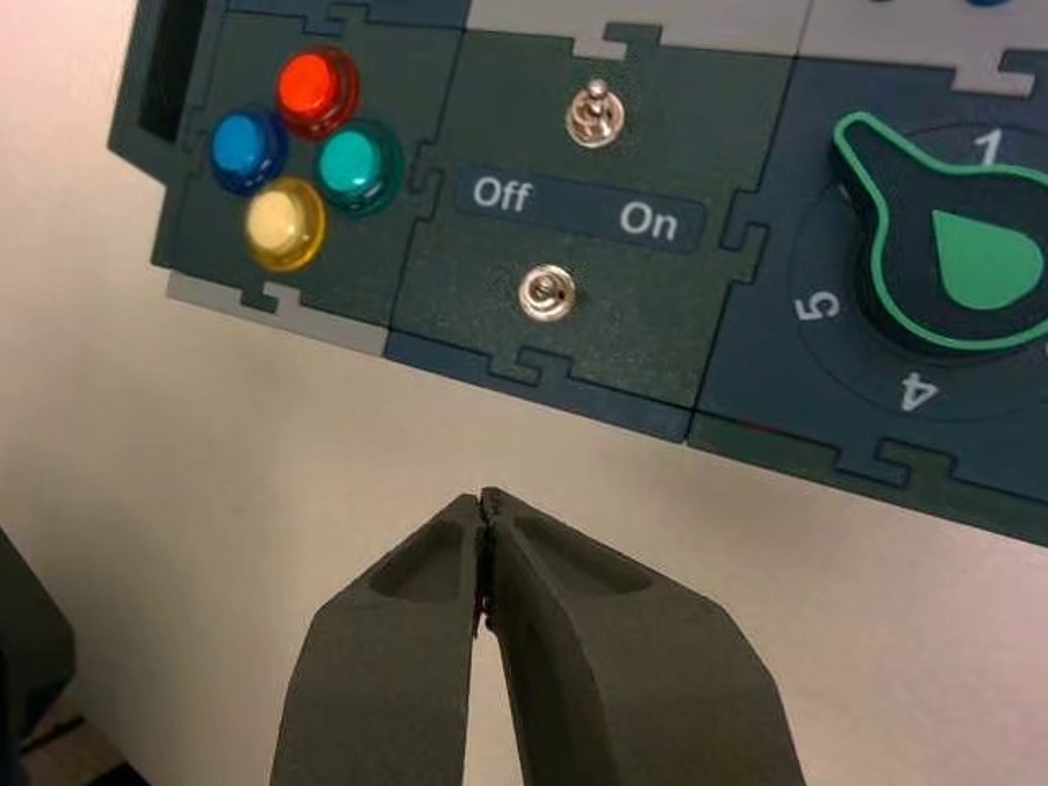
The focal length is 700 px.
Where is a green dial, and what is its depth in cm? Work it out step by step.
Position in the image: (970, 246)
Edge pixels: (917, 346), (978, 166)
Size in pixels = √((978 − 917)² + (346 − 166)²) = 190 px
Actual size ≈ 4.2 cm
Distance = focal length × actual size ÷ size in pixels = 700 × 4.2 ÷ 190 = 15.5 cm
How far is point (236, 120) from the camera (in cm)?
24.6
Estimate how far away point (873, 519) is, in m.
0.254
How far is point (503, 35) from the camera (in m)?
0.219
